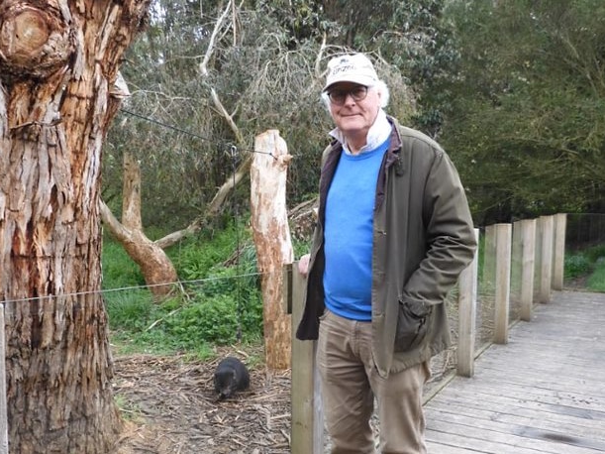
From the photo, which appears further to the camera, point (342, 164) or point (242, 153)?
point (242, 153)

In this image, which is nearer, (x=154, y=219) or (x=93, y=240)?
(x=93, y=240)

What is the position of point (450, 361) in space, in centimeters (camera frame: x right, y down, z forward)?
(115, 104, 504)

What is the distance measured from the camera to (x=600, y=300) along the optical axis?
813 centimetres

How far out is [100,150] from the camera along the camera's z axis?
2.87 meters

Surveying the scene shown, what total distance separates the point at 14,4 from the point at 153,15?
8.09 meters

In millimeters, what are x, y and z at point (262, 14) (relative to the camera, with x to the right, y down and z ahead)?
(-576, -3094, 9483)

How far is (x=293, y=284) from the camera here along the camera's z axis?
285 cm

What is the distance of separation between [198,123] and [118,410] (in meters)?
6.70

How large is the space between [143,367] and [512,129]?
8.97m

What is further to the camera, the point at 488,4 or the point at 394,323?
the point at 488,4

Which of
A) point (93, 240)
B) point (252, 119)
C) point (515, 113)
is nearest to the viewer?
point (93, 240)

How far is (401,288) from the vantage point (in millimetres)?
2204

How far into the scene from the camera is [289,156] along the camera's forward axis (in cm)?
513

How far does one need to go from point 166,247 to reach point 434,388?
254 inches

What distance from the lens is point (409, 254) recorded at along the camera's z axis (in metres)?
2.27

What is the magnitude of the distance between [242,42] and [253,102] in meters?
1.14

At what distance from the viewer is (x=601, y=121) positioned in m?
9.60

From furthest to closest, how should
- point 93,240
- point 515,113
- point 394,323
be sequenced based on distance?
point 515,113 → point 93,240 → point 394,323

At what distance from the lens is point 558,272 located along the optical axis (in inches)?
344

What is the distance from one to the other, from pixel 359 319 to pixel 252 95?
6.60 meters

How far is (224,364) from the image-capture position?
3.20 metres

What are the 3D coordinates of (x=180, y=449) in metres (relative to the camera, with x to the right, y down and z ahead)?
(-0.49, 0.90, 2.64)
